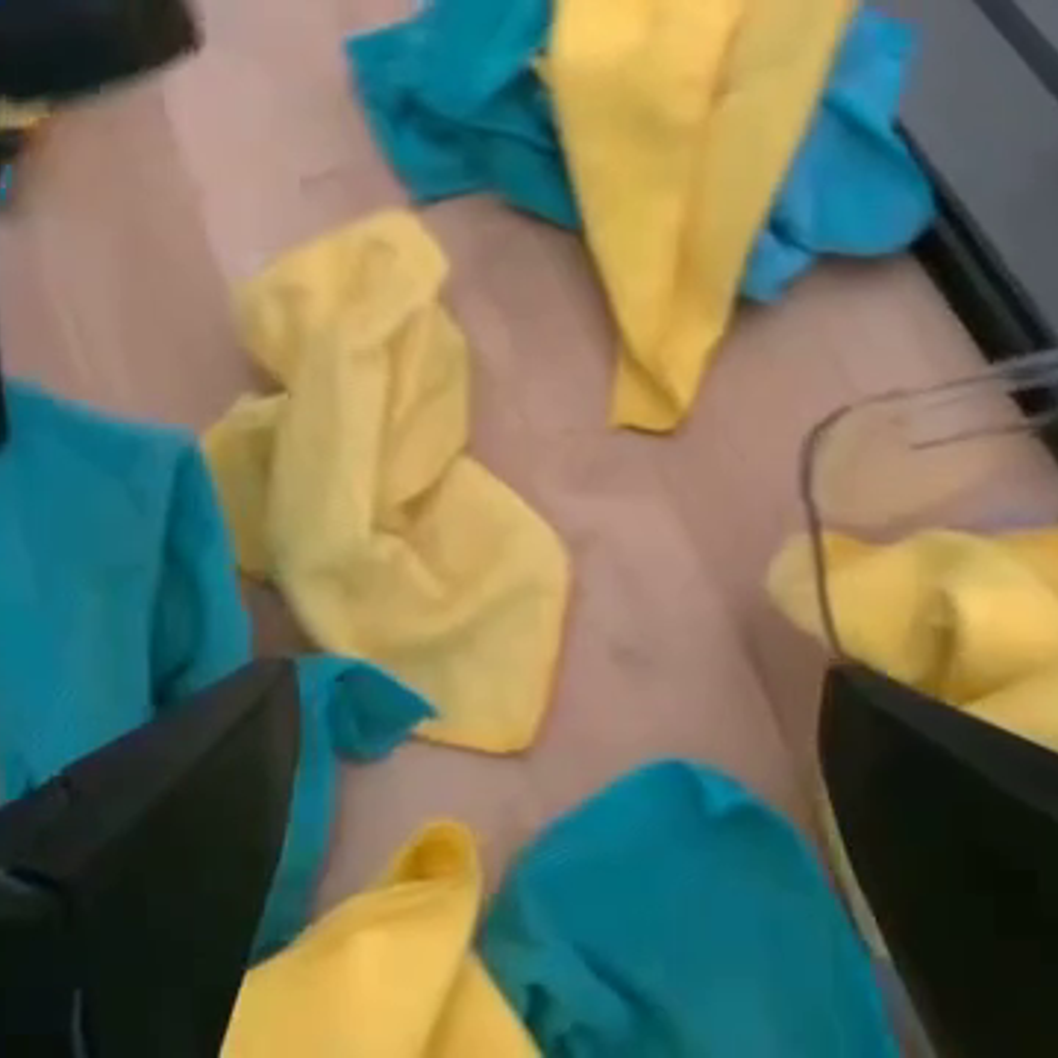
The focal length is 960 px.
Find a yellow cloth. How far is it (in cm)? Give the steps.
Position in the image: (412, 559)
Endpoints: (279, 258), (481, 747)
Span in the image = sqrt((481 - 279)**2 + (747 - 258)**2) = 529 px
Physical span ~ 21.0 cm
Distance = focal length * physical span / span in the image = 960 * 21.0 / 529 = 38.1 cm
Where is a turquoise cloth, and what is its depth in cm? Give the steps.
Position in the image: (668, 944)
Endpoints: (492, 909), (841, 909)
Span in the image = 841 - 492 = 349 px
Physical span ~ 11.4 cm
Distance = focal length * physical span / span in the image = 960 * 11.4 / 349 = 31.4 cm
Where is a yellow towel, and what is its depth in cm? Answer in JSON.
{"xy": [683, 77], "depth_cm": 38.4}
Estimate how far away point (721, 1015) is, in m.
0.291
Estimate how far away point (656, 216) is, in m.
0.390
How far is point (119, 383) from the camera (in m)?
0.401
